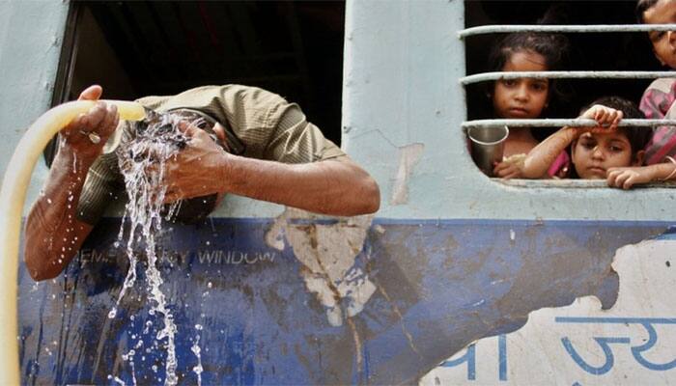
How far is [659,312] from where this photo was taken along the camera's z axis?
6.66 ft

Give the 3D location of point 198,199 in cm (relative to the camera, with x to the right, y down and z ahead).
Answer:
(-35, 2, 205)

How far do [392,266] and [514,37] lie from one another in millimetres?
1029

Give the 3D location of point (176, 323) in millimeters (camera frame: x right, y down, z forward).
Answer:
(-408, 330, 2078)

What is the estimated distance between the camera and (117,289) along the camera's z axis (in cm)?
213

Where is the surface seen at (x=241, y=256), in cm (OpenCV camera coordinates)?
(-25, 16, 215)

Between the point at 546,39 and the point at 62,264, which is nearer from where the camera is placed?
the point at 62,264

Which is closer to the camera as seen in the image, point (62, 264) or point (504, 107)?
point (62, 264)

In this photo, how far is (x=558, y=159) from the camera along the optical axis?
97.8 inches

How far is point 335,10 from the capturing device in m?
3.75

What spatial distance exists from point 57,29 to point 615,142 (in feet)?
5.51

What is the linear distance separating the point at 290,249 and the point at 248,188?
0.27 meters

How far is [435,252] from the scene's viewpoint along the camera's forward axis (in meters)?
2.12

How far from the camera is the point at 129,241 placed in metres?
2.15

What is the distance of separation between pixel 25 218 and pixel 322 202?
83 cm

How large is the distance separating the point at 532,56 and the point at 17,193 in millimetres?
1679

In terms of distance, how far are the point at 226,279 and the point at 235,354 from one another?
0.65 feet

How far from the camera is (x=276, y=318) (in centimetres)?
208

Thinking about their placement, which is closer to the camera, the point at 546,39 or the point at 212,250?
the point at 212,250

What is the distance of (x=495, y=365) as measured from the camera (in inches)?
78.8

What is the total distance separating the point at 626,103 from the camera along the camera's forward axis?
2445mm
